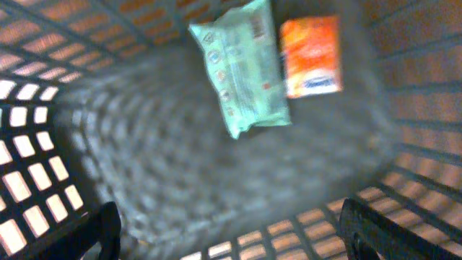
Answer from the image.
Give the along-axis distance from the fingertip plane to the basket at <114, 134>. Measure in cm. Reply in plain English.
Along the tool axis, the basket at <114, 134> sits beyond the tool tip by 16.8 centimeters.

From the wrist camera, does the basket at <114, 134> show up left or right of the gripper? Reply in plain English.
Aligning the TCP with the basket at <114, 134> requires a shift to the left.

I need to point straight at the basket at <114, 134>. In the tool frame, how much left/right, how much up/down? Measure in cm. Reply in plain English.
The alignment correction needed for the basket at <114, 134> in the gripper frame is 13.5 centimeters to the left and 5.0 centimeters down.

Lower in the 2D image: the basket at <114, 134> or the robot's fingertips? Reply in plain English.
The robot's fingertips are lower in the 2D image.

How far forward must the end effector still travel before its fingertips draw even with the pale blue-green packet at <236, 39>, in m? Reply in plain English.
Looking down the gripper's axis, the fingertips are behind the pale blue-green packet at <236, 39> by 0.158 meters.

